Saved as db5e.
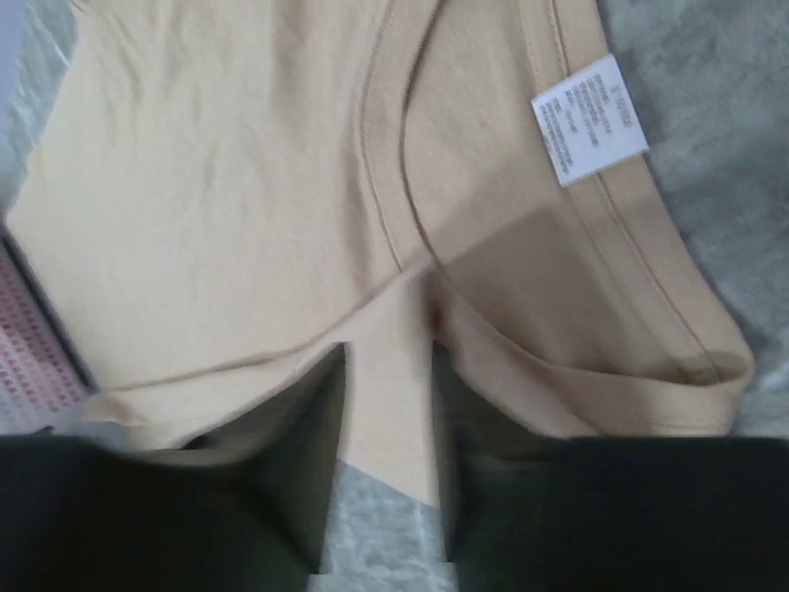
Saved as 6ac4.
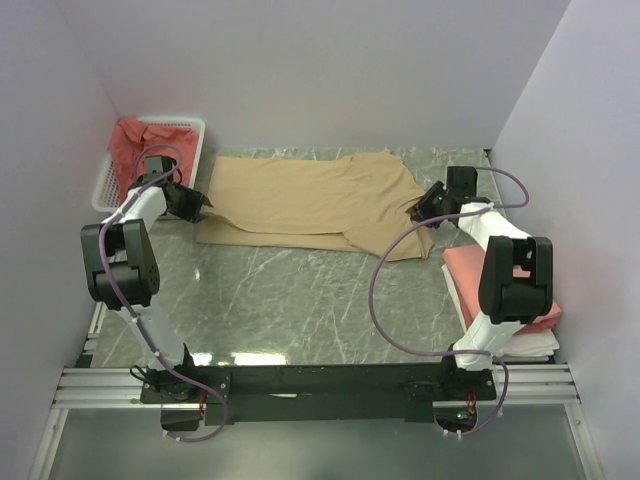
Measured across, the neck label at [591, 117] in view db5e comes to 30 millimeters.
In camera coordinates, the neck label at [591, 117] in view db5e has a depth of 157 millimeters.
